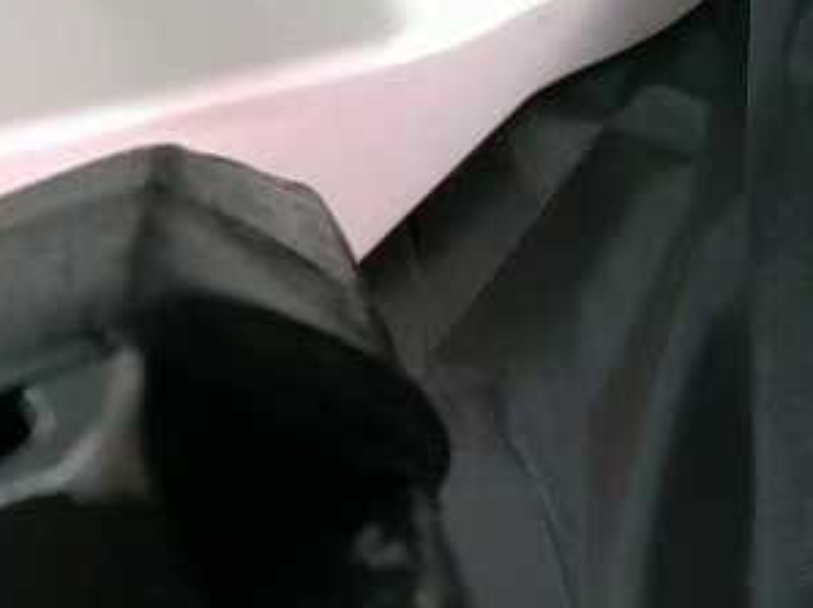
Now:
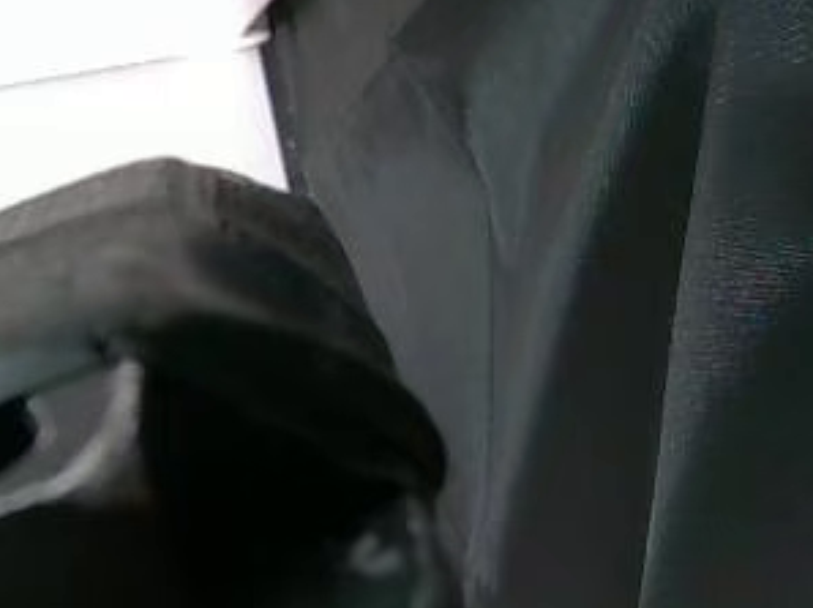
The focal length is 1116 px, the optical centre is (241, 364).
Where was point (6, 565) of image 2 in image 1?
on the gripper
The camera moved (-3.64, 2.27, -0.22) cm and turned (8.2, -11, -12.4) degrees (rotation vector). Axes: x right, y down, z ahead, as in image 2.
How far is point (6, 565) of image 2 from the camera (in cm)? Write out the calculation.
Same point in image 1: it moves with the camera, so can't triangulate
Depth ≈ 5.7 cm
